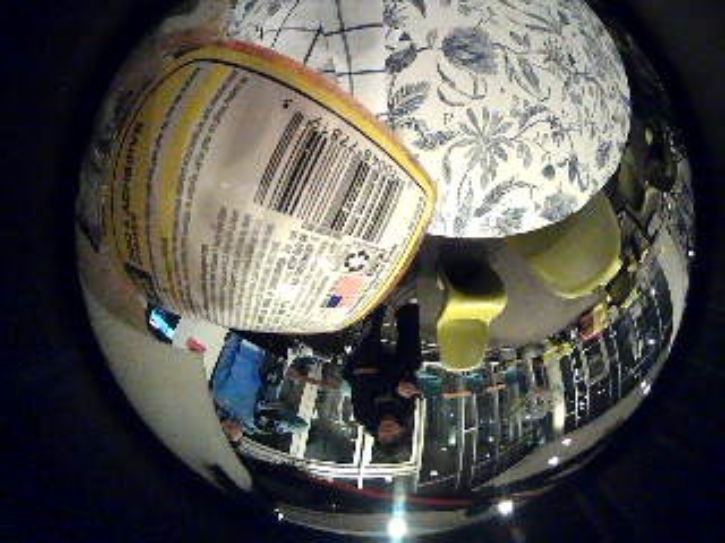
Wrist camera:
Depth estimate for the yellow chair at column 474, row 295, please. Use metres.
1.091 metres
